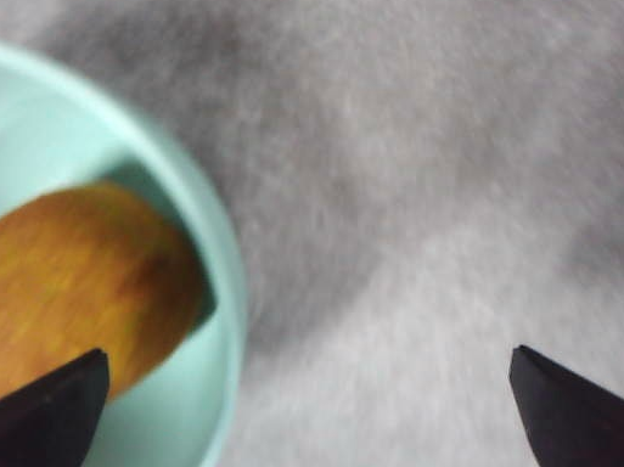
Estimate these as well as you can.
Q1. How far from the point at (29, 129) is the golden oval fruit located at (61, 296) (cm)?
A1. 5.3 cm.

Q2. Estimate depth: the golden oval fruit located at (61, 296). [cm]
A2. 12.4 cm.

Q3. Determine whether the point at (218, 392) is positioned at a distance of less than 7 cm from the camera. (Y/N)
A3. N.

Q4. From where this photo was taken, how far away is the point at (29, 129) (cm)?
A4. 14.8 cm.

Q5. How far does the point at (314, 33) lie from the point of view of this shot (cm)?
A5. 14.9 cm.

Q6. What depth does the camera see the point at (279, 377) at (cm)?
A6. 17.2 cm.

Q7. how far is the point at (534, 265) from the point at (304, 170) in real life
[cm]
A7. 6.9 cm.

